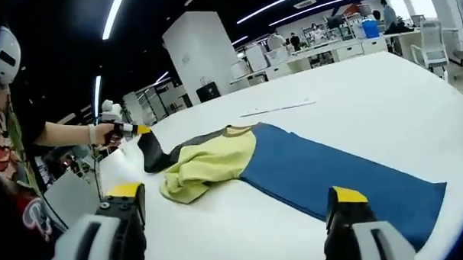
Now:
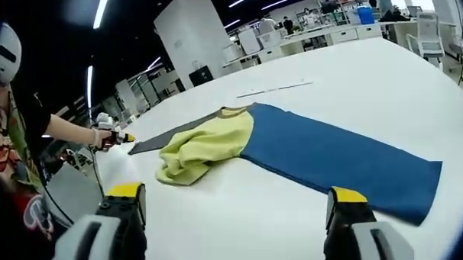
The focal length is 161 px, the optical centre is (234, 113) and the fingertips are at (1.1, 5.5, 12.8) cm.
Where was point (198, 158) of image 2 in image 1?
[197, 178]
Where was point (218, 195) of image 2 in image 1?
[217, 215]
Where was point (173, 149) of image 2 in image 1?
[174, 169]
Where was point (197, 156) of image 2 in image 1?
[196, 176]
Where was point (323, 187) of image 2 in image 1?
[320, 214]
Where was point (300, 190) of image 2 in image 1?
[298, 217]
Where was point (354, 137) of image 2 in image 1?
[356, 161]
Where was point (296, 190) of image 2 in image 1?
[294, 216]
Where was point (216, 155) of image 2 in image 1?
[216, 176]
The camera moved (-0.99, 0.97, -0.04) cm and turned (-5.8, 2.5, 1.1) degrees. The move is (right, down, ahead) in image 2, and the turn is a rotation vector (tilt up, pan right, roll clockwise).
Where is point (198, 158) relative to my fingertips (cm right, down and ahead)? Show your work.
In image 1: (197, 178)
Lens distortion: small
With the camera's turn undone = (197, 178) rotated by (5.8, -2.5, -1.1) degrees = (192, 161)
Shift in x = 192 - 198 = -6 px, too small to triangulate
Depth by eye: about 26.2 cm
Right of the camera: about -6.0 cm
Down from the camera: about 7.7 cm
Offset = (right, down, depth) - fingertips = (-6.0, 7.7, 26.2) - (1.1, 5.5, 12.8) = (-7.1, 2.2, 13.4) cm
Between the fingers? no
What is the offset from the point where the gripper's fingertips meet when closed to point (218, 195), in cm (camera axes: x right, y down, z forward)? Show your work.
In image 1: (217, 215)
Lens distortion: too large to triangulate
Depth by eye: about 21.0 cm
Right of the camera: about -2.2 cm
Down from the camera: about 11.9 cm
Offset = (right, down, depth) - fingertips = (-2.2, 11.9, 21.0) - (1.1, 5.5, 12.8) = (-3.3, 6.4, 8.2) cm
Between the fingers? no
